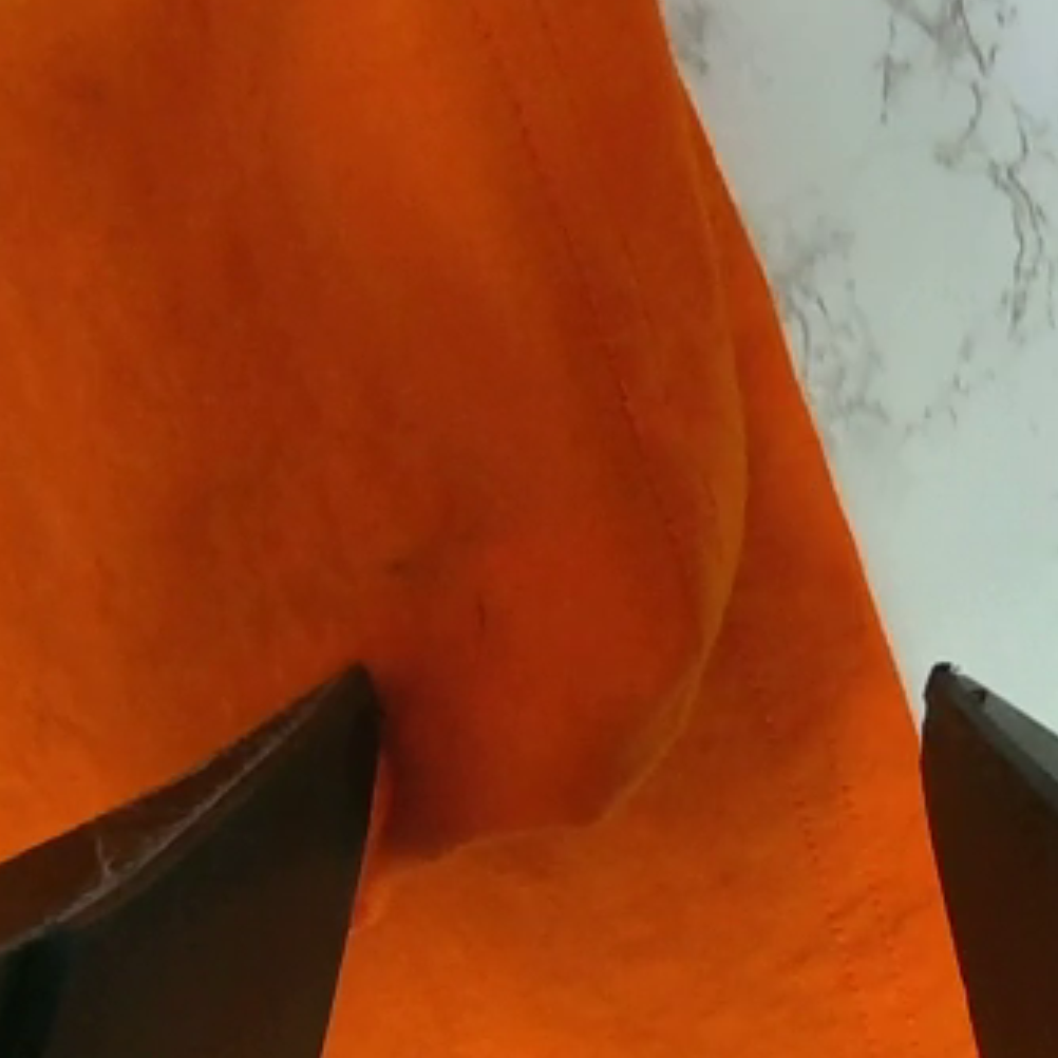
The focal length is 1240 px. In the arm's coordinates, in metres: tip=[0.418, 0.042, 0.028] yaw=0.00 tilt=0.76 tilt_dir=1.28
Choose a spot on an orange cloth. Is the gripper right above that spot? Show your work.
Orange cloth: at (254, 302)
Going straight down, the gripper lands at: (642, 707)
Gap right in the image: about -0.042 m
Gap up in the image: about 0.048 m
Image right, in the arm's axes = (cos(yaw), sin(yaw)) = (cos(0.00), sin(0.00)) = (1.000, 0.000)
Image up, in the arm's axes = (-sin(yaw), cos(yaw)) = (0.000, 1.000)
Move = gap right * image right + gap up * image up = -0.042 * (1.000, 0.000) + 0.048 * (0.000, 1.000) = (-0.042, 0.048) m
Target = tip + move = (0.418, 0.042) + (-0.042, 0.048) = (0.376, 0.090) m
Distance to move = sqrt((-0.042)^2 + 0.048^2) = 0.064 m
Lined up (within 0.02 m)? 0.064 >= 0.02, so no
